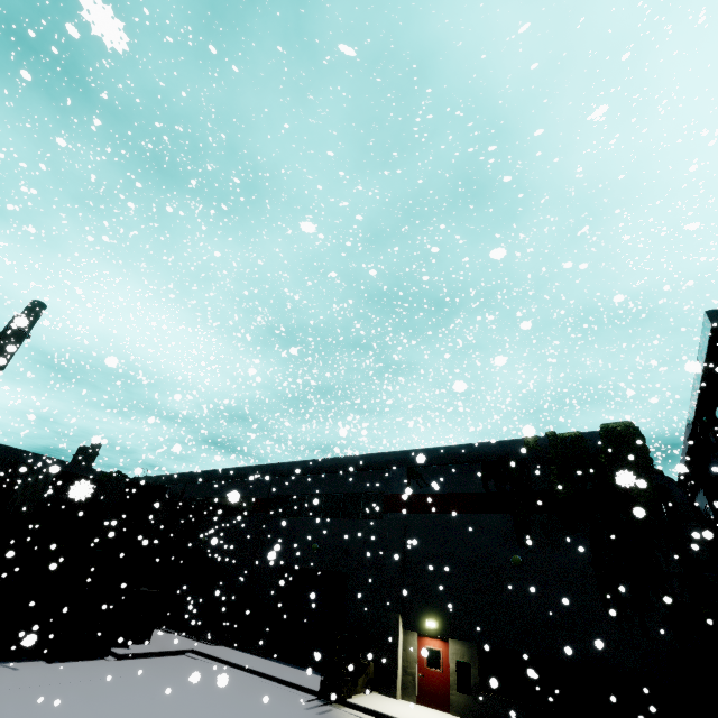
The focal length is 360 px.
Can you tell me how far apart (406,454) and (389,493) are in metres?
2.32

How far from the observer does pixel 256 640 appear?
67.2ft

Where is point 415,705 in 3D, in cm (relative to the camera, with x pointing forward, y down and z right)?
(1494, 1440, 236)

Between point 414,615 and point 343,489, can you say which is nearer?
point 414,615

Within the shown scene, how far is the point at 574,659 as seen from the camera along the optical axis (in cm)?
1310

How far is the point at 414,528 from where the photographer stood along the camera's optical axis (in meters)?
18.7

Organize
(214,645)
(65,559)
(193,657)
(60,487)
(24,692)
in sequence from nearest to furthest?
(24,692)
(65,559)
(193,657)
(214,645)
(60,487)

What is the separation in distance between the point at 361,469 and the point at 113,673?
14.2m

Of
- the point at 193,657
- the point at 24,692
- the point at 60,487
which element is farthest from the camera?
the point at 60,487

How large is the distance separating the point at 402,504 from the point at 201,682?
11.7 meters

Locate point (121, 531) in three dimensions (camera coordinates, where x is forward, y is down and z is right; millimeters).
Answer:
(20000, 9594, -13219)

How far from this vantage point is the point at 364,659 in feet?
55.8

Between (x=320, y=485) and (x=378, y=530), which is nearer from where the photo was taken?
(x=378, y=530)

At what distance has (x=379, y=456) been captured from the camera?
2184cm

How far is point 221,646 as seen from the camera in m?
21.3

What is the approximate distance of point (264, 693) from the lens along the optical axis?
14992 millimetres

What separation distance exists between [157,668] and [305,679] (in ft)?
22.7

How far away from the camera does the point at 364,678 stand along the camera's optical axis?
15.6 m

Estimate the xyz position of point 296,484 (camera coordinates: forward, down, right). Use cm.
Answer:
(2477, 863, -430)

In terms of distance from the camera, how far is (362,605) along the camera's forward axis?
18266mm

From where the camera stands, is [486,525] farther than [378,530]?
No

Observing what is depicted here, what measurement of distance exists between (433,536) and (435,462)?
144 inches

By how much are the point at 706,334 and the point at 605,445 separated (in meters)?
7.12
